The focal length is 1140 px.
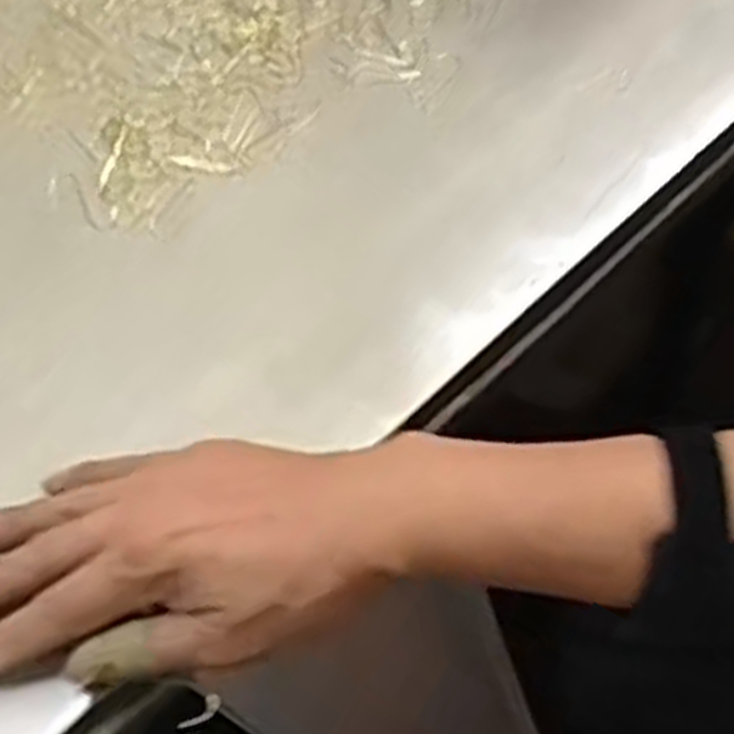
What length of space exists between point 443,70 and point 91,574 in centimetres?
30.2

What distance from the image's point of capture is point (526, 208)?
0.518 meters

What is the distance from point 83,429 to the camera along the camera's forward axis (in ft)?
1.529

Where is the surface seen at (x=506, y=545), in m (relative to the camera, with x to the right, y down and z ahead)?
(0.047, 0.058, 0.378)

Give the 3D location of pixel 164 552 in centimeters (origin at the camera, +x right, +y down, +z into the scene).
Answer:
(-6.4, 5.9, 38.2)

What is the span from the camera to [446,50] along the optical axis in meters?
0.568

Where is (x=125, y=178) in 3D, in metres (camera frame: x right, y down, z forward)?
(-0.110, -0.088, 0.533)

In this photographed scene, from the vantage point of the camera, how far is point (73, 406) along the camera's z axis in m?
0.474

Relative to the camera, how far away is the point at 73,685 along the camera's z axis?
410 mm

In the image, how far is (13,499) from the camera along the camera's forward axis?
1.471ft

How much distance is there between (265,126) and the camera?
0.546 meters

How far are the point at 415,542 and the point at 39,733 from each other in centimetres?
14.3

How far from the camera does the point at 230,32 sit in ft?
1.902

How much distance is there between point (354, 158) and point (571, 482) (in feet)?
0.716

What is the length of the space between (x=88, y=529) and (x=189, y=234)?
158 millimetres

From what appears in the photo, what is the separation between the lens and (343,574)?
381mm

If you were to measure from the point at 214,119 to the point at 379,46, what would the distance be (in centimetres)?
9.4
